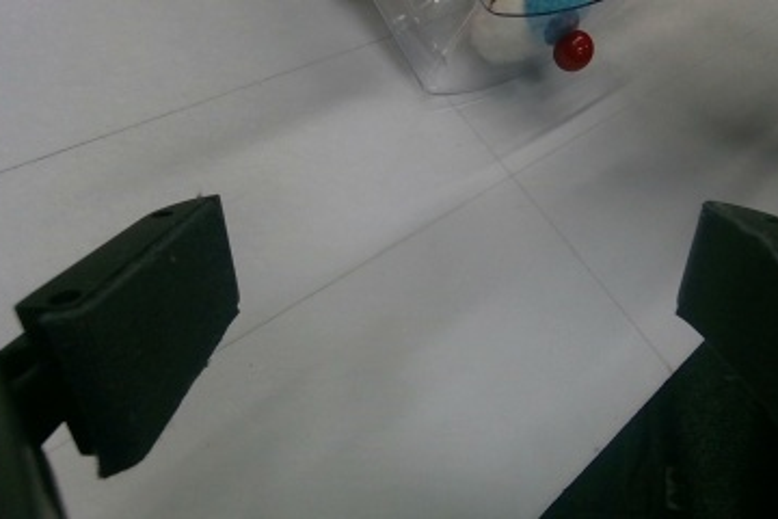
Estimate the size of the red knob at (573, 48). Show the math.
Actual size ≈ 1.6 cm
Opposite edges: (573, 31), (573, 70)
Apparent size = 70 − 31 = 39 px
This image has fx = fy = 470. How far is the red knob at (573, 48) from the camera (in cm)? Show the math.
Distance from the camera = focal length × actual size ÷ apparent size = 470 × 1.6 ÷ 39 = 19.3 cm
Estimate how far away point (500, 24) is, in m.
0.200
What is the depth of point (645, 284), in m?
0.206
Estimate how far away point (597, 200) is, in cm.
21.7
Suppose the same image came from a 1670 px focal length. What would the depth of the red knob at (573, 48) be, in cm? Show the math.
Distance from the camera = focal length × actual size ÷ apparent size = 1670 × 1.6 ÷ 39 = 68.5 cm
